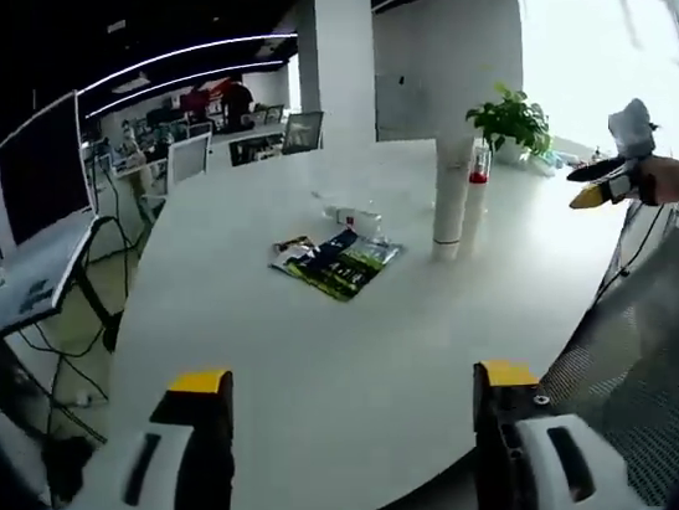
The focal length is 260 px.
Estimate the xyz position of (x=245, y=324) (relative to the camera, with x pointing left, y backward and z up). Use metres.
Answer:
(0.117, -0.302, -0.086)

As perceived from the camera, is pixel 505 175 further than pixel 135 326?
Yes

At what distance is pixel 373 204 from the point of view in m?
0.573

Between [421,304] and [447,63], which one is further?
[447,63]

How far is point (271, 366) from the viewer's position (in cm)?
25.0

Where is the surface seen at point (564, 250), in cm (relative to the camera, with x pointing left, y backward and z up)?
(-43.9, -37.4, 0.6)

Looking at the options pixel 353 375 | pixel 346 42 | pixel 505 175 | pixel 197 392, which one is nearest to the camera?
pixel 197 392

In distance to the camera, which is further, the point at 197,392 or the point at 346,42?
the point at 346,42

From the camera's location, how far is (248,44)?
13.075 feet

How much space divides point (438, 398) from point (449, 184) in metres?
0.259

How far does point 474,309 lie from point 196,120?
5201mm

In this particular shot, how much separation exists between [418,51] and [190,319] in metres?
3.797

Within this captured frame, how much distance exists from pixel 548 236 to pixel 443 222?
298 millimetres

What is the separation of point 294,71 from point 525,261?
5.871 m

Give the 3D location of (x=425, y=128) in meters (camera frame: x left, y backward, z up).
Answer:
(-1.115, -3.039, 1.673)

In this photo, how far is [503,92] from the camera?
82.3cm

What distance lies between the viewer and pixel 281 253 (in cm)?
42.1

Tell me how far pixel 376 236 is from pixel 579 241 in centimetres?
46.3

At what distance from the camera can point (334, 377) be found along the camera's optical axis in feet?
0.778

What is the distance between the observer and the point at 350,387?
0.227 meters

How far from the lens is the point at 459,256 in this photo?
15.34 inches

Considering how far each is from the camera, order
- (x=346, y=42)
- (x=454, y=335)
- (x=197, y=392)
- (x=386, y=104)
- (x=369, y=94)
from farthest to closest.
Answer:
(x=386, y=104), (x=369, y=94), (x=346, y=42), (x=454, y=335), (x=197, y=392)

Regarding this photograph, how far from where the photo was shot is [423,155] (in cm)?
98.6
